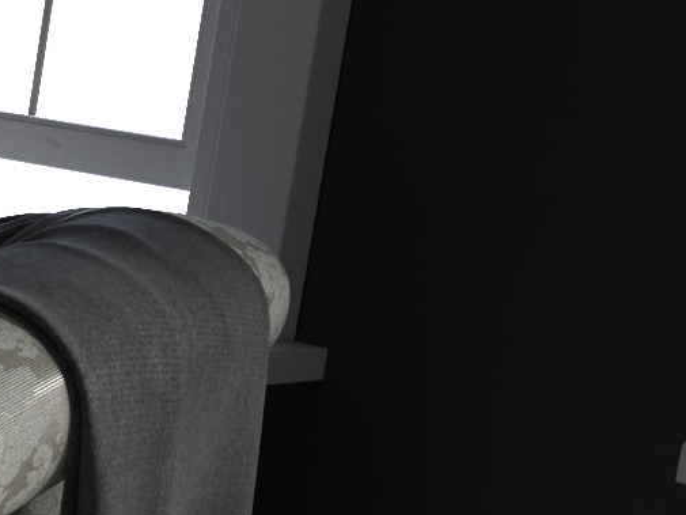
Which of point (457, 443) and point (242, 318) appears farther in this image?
point (457, 443)

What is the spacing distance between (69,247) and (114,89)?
144 cm

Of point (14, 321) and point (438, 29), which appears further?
point (438, 29)

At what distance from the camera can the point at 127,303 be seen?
124 centimetres

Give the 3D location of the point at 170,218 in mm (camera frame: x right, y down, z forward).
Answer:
(-209, -47, 1509)

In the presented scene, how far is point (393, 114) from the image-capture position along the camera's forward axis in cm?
247

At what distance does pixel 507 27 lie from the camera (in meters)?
2.39

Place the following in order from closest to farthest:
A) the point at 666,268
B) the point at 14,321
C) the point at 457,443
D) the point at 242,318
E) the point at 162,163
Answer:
the point at 14,321, the point at 242,318, the point at 666,268, the point at 457,443, the point at 162,163

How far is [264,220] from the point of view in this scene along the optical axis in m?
2.42

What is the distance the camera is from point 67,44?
2.76 metres

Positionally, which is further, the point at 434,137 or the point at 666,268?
the point at 434,137

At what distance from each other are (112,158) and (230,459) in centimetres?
136

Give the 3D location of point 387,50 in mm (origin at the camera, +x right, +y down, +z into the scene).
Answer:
(93, -417, 2484)

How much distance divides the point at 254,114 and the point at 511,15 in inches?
21.4

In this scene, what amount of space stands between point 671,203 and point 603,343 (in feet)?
0.97

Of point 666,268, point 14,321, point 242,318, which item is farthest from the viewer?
point 666,268

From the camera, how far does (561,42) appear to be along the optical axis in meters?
2.34

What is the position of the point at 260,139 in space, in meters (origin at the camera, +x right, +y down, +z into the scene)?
(-0.16, -0.23, 2.43)

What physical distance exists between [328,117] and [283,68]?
15 cm

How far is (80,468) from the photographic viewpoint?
1137 mm

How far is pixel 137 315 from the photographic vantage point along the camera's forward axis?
48.8 inches

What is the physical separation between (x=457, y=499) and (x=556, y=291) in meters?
0.46

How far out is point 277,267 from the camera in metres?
1.64
